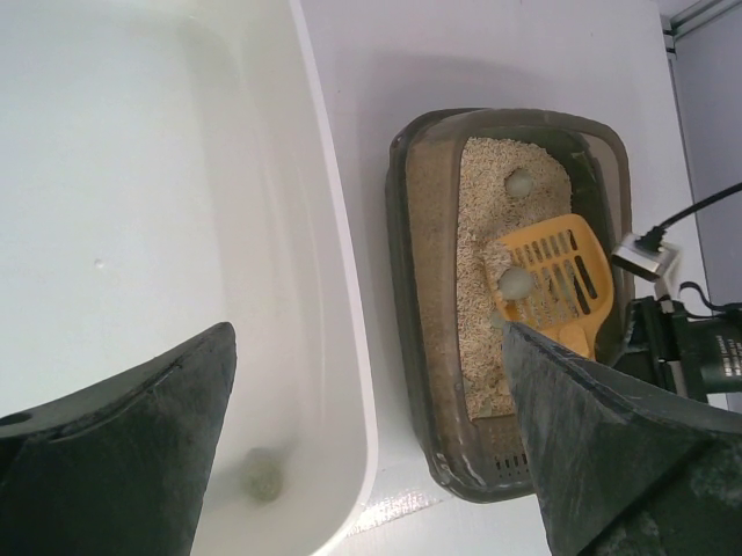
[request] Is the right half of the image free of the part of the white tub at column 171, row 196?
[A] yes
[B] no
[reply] A
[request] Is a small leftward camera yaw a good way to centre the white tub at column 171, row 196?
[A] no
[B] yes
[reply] B
